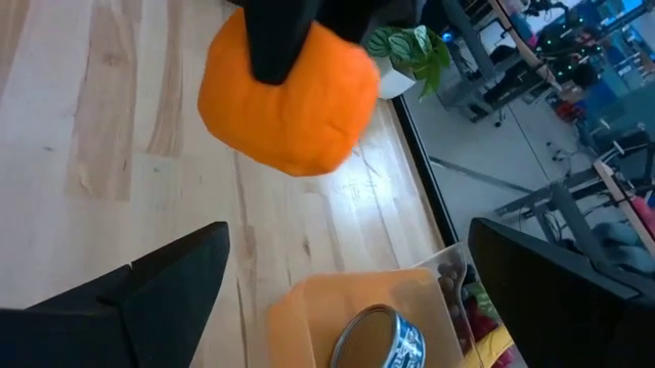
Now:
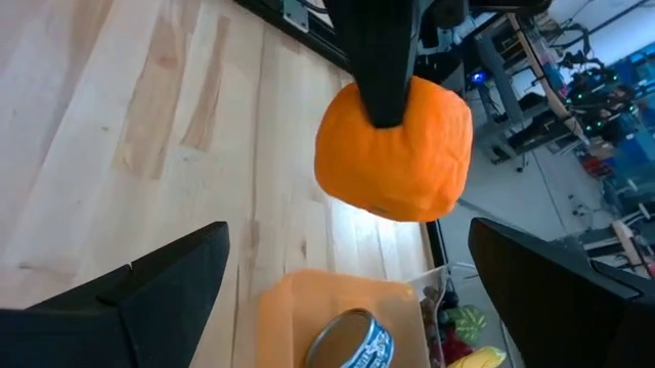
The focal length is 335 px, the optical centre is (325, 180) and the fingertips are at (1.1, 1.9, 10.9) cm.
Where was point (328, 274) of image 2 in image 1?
[338, 275]
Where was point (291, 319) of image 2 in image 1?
[308, 330]
